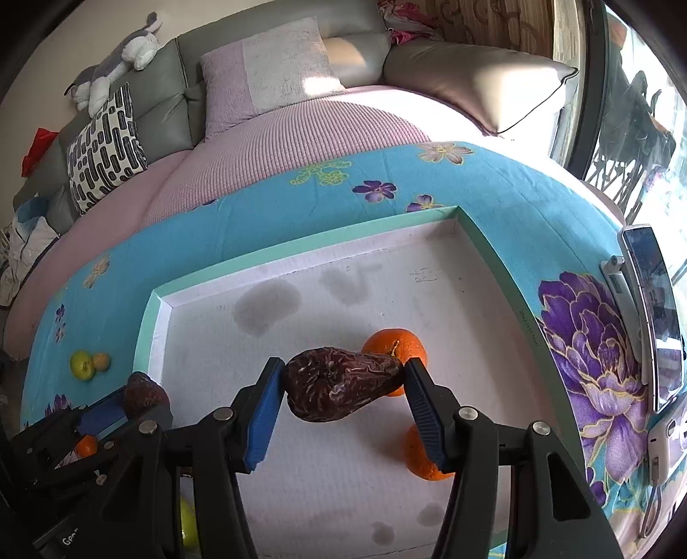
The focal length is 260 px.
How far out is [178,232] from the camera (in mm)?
306

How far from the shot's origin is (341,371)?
10.4 cm

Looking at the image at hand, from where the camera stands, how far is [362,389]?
10.5 centimetres

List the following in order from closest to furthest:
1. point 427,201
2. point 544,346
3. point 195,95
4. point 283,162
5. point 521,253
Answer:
point 544,346
point 521,253
point 427,201
point 283,162
point 195,95

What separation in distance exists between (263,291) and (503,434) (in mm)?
196

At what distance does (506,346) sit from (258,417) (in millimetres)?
158

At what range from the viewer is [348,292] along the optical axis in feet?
0.654

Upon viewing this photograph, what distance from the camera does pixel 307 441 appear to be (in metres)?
0.143

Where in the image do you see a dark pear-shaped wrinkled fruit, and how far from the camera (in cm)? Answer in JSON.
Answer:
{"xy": [335, 389], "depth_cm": 10.0}

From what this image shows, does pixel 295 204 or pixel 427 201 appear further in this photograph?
pixel 295 204

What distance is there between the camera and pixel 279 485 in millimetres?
129

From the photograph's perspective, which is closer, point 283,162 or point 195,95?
point 283,162

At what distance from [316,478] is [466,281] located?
0.173 m

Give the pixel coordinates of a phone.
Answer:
(653,310)

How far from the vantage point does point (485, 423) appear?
2.64 inches

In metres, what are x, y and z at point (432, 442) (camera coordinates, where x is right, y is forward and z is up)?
(0.030, 0.074, -0.049)

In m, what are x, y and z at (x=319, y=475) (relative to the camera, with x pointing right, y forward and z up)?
(-0.014, 0.131, -0.107)

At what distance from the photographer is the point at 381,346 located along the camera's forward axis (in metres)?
0.139

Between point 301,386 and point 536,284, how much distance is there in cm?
19.2
